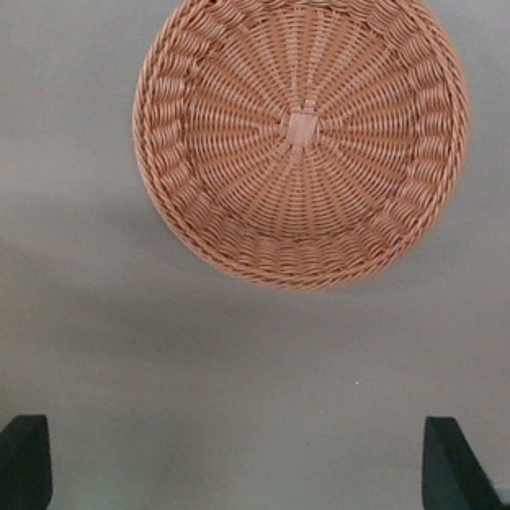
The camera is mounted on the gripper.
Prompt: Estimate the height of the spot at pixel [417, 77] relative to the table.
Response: Around 0.9 inches

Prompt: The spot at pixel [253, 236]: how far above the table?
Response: Around 0.9 inches

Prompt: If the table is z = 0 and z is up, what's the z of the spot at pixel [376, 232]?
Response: Around 1.1 inches

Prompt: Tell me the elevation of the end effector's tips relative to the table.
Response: Around 18.3 inches

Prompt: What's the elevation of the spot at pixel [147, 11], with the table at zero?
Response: Around 0.0 inches

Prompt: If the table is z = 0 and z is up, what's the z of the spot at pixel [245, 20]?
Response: Around 0.8 inches

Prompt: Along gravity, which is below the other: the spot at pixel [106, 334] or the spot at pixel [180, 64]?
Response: The spot at pixel [106, 334]

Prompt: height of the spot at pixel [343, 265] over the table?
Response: Around 1.7 inches

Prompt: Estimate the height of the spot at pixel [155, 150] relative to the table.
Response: Around 1.8 inches

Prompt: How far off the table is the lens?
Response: Around 24.1 inches

